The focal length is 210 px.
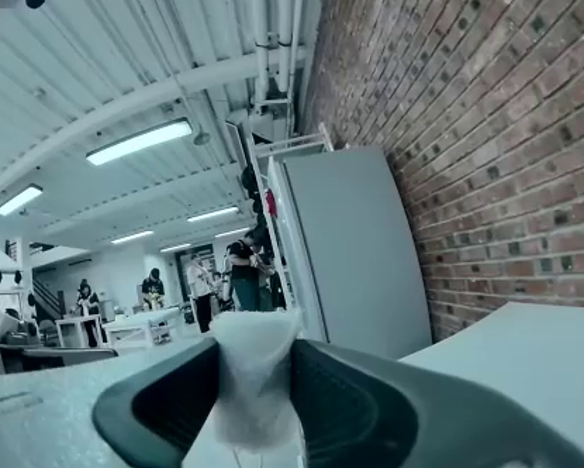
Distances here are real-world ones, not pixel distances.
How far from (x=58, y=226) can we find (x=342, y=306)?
5250 millimetres

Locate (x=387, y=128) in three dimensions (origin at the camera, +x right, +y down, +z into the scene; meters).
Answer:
(0.493, -0.522, 0.998)

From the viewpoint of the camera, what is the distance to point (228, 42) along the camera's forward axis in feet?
4.728

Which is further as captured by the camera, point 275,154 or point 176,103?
point 176,103

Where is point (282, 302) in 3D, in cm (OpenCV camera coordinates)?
(-5.8, 44.9, 136.4)

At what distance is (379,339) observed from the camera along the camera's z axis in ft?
2.788

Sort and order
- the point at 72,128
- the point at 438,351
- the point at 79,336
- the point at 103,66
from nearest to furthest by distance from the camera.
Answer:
the point at 438,351 → the point at 103,66 → the point at 72,128 → the point at 79,336

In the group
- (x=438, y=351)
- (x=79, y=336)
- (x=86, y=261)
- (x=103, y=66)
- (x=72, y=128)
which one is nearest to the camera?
(x=438, y=351)

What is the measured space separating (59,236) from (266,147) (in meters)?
5.036

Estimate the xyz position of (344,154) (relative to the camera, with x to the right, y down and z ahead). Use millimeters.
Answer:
(247, -367, 964)

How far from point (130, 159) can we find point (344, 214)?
3.058m

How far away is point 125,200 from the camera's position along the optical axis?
3.121 m

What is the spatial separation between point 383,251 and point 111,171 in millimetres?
3556

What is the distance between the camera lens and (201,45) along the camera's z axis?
1376mm

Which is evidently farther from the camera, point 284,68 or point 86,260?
point 86,260

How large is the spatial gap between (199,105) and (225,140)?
0.799m

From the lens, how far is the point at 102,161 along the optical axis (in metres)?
1.680

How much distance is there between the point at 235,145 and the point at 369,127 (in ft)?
6.418

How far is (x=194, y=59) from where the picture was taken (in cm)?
148.1

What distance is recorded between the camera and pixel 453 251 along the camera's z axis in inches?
30.85

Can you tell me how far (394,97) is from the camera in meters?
0.862

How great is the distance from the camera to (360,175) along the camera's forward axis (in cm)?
95.6

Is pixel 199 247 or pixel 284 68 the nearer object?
pixel 284 68
